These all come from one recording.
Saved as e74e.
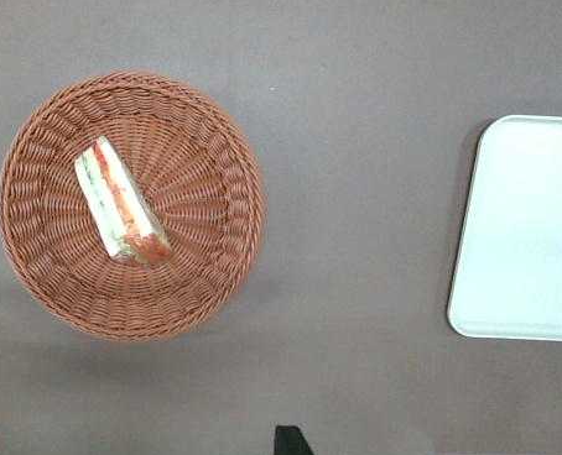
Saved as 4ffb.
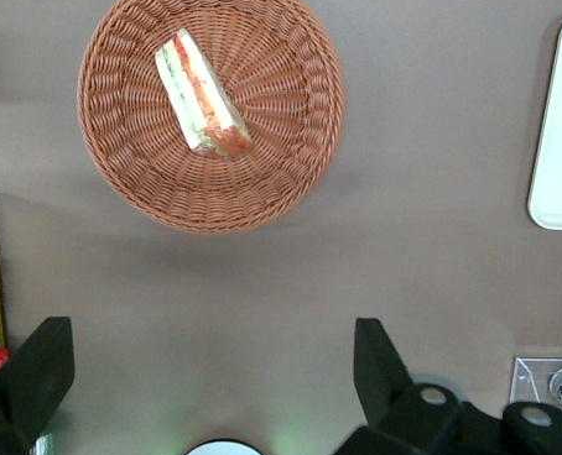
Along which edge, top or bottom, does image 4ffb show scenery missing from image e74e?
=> bottom
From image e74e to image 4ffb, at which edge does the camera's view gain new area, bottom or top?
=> bottom
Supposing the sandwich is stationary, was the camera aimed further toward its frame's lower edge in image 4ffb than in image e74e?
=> yes
